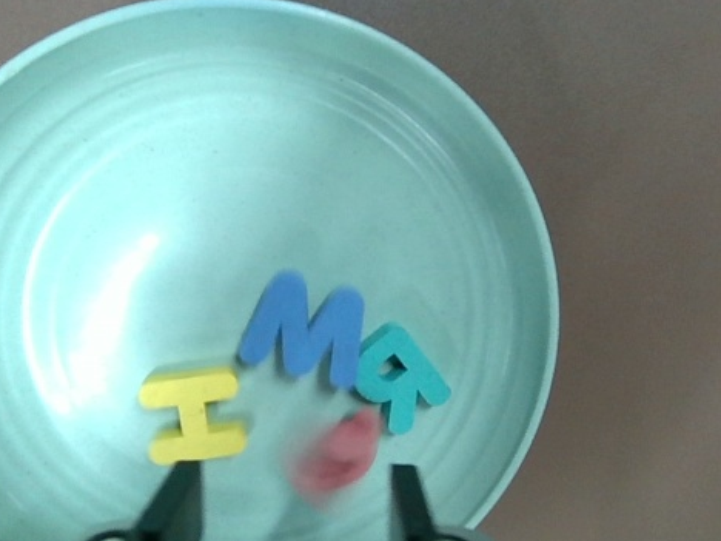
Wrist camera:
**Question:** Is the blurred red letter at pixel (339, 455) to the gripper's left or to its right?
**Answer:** right

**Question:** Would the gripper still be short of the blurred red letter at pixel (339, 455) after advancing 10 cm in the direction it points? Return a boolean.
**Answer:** false

